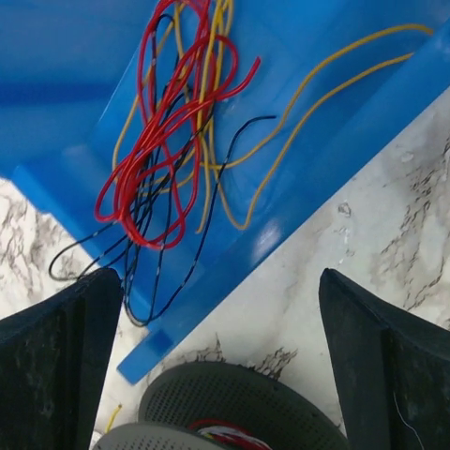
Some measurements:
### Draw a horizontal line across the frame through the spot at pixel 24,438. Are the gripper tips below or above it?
above

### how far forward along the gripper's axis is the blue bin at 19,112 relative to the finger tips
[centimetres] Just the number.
9.8

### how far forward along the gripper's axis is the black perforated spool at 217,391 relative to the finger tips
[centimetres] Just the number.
1.6

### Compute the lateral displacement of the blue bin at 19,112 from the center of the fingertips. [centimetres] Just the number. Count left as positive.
10.5

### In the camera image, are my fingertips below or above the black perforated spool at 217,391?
above

